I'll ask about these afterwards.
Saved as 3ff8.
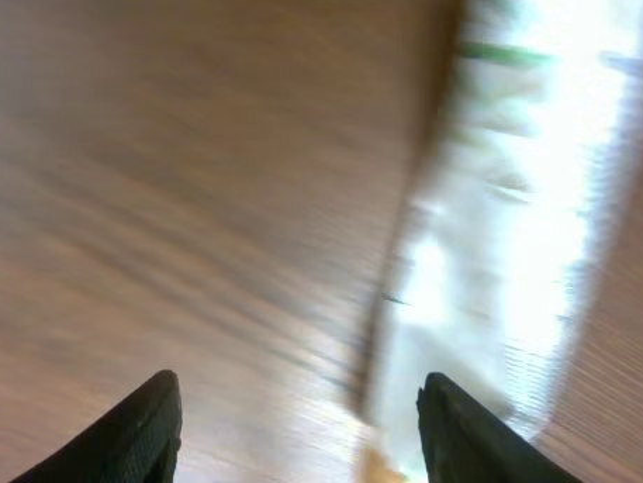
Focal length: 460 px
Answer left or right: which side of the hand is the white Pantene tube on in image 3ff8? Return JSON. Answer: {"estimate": "right"}
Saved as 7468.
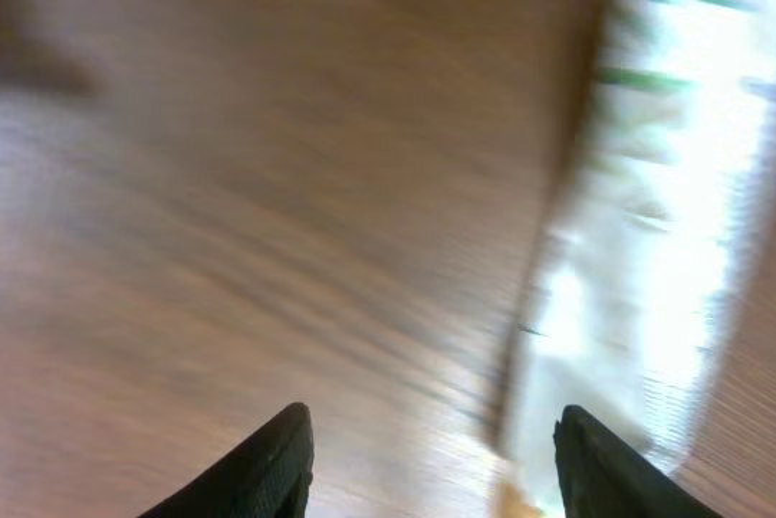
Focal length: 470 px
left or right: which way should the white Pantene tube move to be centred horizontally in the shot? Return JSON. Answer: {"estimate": "left"}
